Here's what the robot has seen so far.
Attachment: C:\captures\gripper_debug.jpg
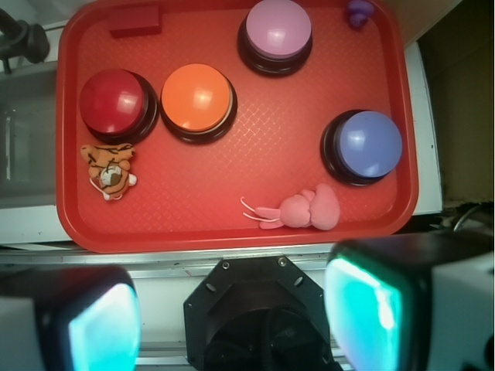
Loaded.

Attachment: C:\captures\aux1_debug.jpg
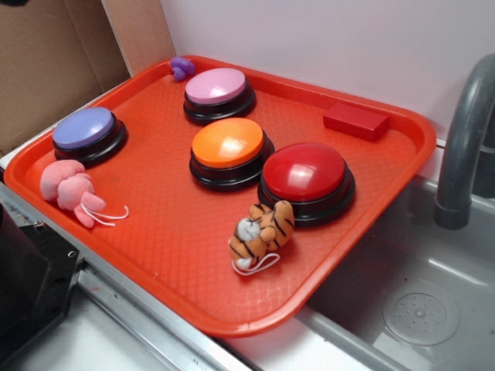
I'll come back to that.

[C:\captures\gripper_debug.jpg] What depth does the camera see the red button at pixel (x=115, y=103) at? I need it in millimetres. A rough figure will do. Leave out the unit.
260
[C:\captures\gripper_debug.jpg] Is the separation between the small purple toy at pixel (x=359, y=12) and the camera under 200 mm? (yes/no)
no
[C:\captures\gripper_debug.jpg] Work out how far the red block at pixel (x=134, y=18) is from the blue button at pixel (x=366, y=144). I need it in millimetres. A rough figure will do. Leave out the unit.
298
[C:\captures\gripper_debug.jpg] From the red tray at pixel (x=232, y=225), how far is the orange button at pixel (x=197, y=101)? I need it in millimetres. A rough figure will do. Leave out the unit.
137
